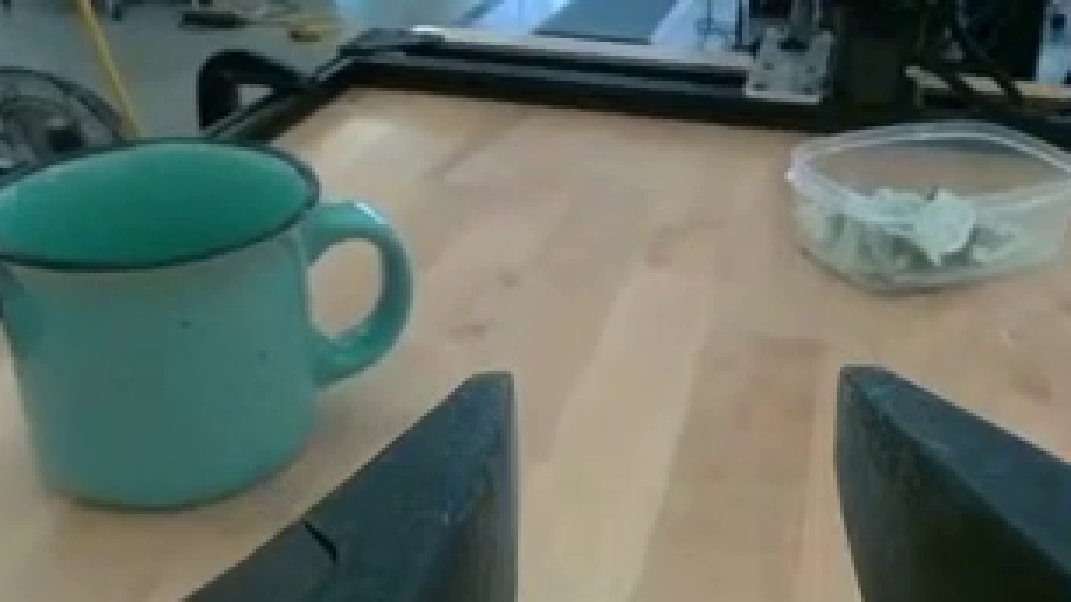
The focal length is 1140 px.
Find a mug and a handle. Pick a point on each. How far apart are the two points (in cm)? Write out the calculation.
Mug: pixel (201, 418), depth ≈ 36.5 cm
Handle: pixel (351, 351), depth ≈ 42.7 cm
Difference across the image ≈ 3.9 cm
Depth difference = 42.7 − 36.5 = 6.2 cm
Total distance = √(difference across the image² + depth difference²) = √(3.9² + 6.2²) = 7.3 cm
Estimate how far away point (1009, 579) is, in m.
0.073
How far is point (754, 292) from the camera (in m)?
0.539
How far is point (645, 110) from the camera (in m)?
0.788
